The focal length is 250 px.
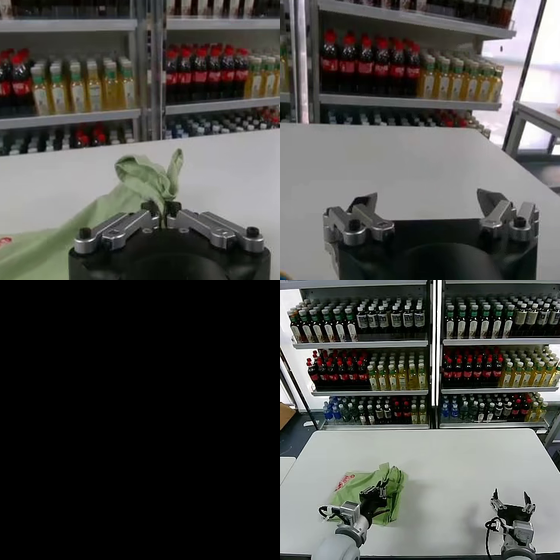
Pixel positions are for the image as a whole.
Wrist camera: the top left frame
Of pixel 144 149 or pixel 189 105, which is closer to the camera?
pixel 144 149

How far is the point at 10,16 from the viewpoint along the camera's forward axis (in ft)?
3.097

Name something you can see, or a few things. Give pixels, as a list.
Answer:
- green fabric [149,179]

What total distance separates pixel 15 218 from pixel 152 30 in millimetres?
782

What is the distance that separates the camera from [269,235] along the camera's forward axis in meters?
0.324

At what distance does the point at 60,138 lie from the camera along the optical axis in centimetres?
122.8

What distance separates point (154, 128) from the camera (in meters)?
1.051

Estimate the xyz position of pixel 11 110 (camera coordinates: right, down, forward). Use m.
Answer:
(-0.519, -0.118, 1.033)

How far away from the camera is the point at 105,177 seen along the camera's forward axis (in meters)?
0.465

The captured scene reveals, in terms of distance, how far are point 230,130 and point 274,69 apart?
14.24 inches

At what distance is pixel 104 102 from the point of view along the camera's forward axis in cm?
110.5

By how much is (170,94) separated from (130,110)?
0.675 feet

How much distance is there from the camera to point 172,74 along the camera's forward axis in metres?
1.113

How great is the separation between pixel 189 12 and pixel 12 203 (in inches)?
40.60

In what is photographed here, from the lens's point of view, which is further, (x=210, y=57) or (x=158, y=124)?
(x=210, y=57)

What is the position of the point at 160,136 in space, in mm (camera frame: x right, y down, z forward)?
(88, -13, 1068)

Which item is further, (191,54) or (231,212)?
(191,54)

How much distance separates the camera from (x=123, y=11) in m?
1.030
